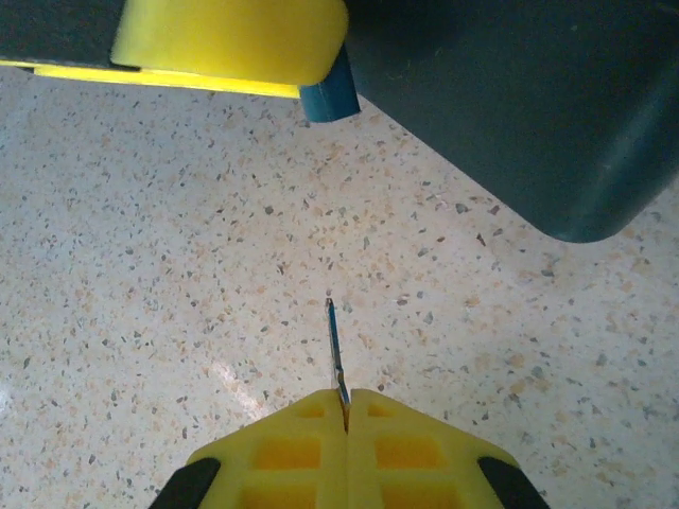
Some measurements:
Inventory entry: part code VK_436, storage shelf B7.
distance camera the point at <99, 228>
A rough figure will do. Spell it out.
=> one hundred ninety-three millimetres
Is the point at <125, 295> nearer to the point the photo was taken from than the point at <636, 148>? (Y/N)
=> N
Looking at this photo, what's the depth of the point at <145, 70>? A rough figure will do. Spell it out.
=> sixty-one millimetres
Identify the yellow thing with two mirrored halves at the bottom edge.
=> The gripper's jaws
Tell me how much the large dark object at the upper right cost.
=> I can't tell its price from the photo.
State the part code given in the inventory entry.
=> The part code is VK_436.
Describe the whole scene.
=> A yellow gripper points across a pale speckled surface, with a thin, shiny metallic piece at its tip. At the top left is a yellow and black object with a small blue part beside it, and a large dark greenish object with a rounded corner fills the upper right.
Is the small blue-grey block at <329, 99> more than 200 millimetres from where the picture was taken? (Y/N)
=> N
